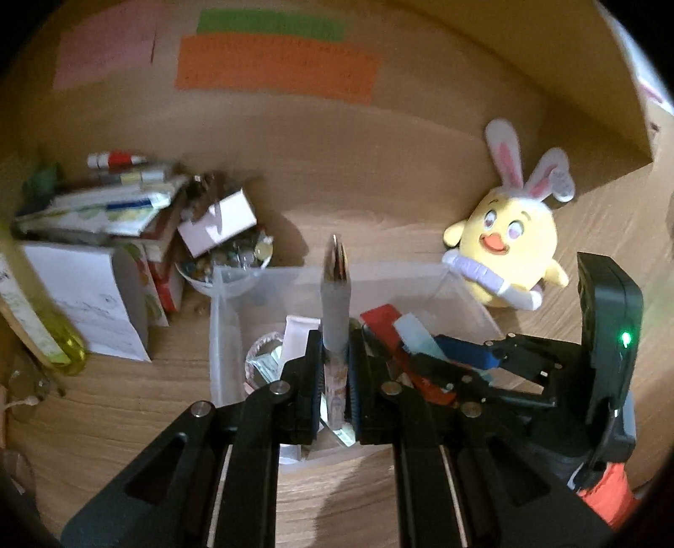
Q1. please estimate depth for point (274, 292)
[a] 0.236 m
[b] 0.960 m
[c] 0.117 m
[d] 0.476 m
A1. a

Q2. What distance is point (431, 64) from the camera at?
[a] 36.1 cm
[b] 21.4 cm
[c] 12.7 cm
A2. b

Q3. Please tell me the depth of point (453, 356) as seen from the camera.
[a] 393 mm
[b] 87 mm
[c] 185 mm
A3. c

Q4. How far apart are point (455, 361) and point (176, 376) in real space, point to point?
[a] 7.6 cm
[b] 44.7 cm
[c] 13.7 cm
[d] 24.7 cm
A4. d

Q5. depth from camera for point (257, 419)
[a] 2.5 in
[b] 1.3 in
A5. a

